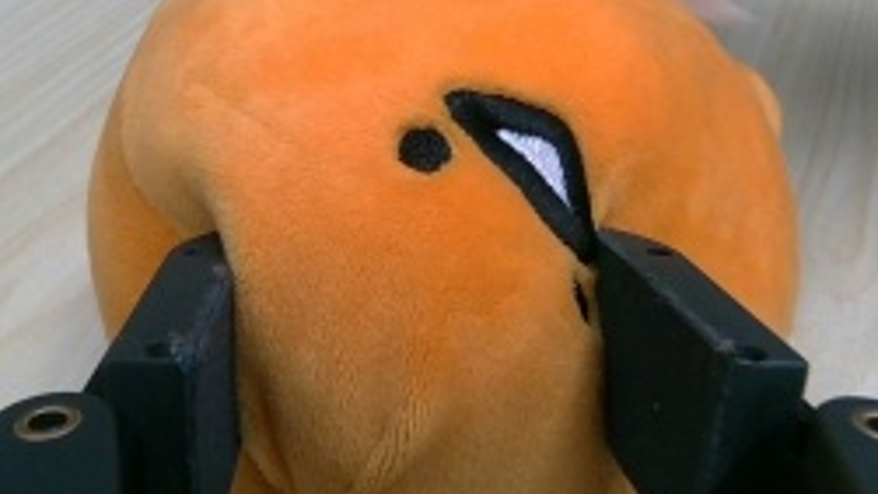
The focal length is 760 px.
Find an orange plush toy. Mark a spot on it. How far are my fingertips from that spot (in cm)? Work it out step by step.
Where the fingertips would meet: at (414, 285), depth ≈ 11.4 cm
Orange plush toy: at (418, 96), depth ≈ 9.0 cm
Forward = object depth − fingertip depth = 9.0 − 11.4 = -2.4 cm
Right of the fingertips ≈ -0.2 cm
Down from the fingertips ≈ -2.4 cm
Total distance = √(forward² + right² + down²) = √((-2.4)² + (-0.2)² + (-2.4)²) = 3.4 cm
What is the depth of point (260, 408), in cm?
8.7
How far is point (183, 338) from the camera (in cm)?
7.1
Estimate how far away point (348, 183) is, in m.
0.087
